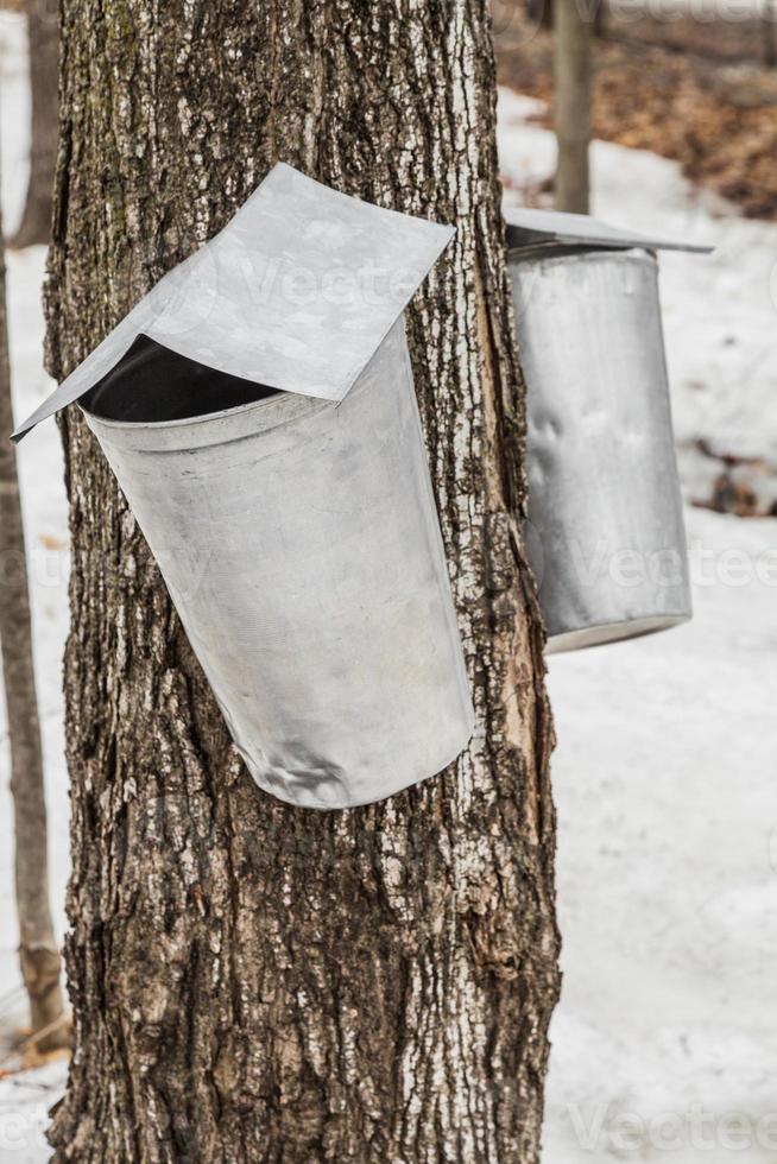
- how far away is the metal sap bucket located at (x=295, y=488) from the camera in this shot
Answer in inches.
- Approximately 41.8 in.
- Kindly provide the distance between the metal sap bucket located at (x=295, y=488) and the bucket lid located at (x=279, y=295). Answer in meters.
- Looks like 0.121 m.
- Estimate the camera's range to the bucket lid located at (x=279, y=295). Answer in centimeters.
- Roughly 108.0 cm from the viewpoint.
